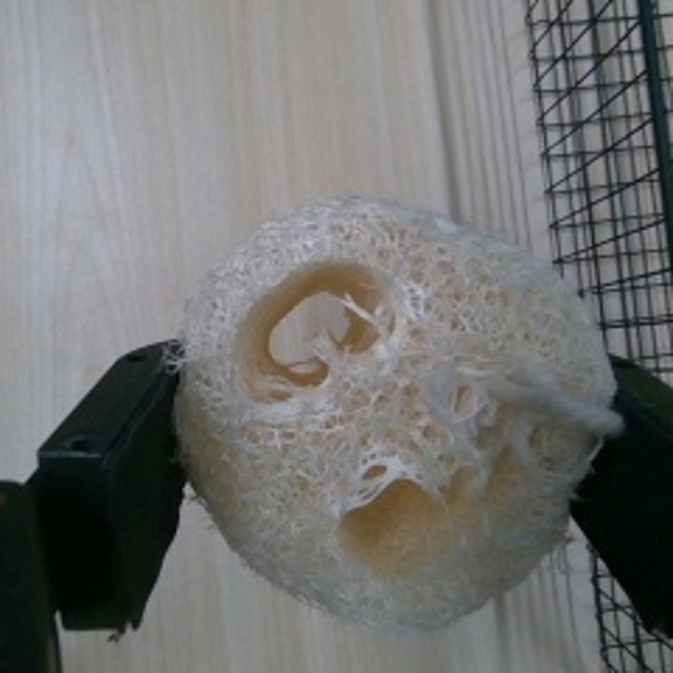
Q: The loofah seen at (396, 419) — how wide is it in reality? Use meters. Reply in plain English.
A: The breadth of the loofah seen at (396, 419) is about 0.053 m.
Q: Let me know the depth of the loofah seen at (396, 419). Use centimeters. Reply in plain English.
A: From the viewpoint of this photo, the loofah seen at (396, 419) is 7.1 cm away.
